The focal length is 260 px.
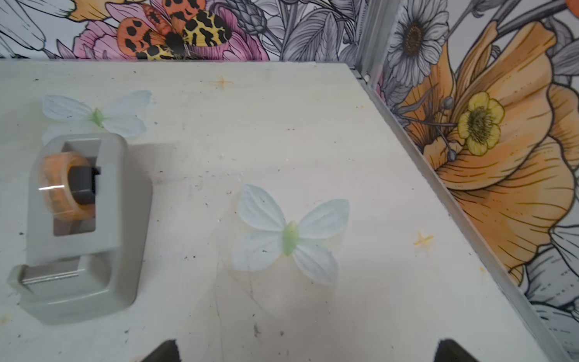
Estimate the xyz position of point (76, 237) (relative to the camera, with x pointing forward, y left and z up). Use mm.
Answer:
(170, 132, -34)

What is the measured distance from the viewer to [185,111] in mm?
320

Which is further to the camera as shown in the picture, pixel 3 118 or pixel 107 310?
pixel 3 118

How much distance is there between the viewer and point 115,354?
159 millimetres

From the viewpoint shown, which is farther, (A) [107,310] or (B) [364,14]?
(B) [364,14]

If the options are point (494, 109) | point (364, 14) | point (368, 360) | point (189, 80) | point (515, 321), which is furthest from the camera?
point (364, 14)

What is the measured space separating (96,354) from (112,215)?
79 mm

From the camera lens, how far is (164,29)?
0.402m

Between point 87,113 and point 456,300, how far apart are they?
1.310 ft

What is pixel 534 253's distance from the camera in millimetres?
242

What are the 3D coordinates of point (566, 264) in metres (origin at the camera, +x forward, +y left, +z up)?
(0.216, -0.257, -0.071)

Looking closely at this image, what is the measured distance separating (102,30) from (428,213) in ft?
1.528

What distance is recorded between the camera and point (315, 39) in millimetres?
459

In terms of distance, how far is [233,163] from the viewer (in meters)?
0.274

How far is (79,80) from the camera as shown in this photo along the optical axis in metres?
0.340

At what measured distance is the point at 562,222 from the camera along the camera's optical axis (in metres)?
0.219

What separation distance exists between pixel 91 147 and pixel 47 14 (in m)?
0.284

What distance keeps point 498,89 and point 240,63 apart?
1.087 feet

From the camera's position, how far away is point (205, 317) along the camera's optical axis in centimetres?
17.5

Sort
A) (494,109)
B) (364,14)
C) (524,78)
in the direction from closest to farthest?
(524,78)
(494,109)
(364,14)

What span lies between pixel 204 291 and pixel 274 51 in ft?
1.270

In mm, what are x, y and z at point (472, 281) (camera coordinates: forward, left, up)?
(208, -159, -82)

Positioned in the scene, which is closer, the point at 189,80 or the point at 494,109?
the point at 494,109
